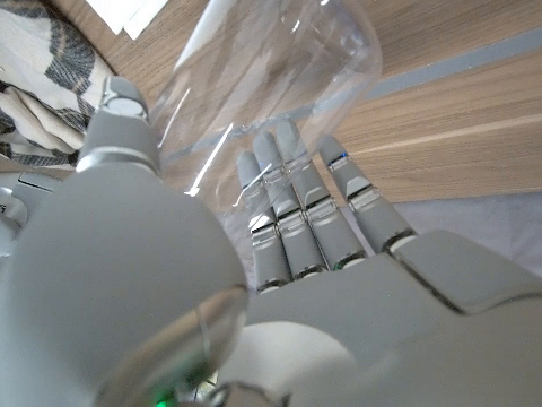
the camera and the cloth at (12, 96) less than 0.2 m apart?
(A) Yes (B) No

(B)

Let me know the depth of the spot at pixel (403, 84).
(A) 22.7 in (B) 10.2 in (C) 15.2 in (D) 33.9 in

(B)

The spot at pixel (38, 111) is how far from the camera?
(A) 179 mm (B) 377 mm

(B)

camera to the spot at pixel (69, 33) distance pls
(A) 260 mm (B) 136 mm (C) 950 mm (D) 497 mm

(A)

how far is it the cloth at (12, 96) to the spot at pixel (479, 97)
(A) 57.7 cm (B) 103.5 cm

(A)

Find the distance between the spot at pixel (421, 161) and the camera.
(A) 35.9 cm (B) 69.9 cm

(A)

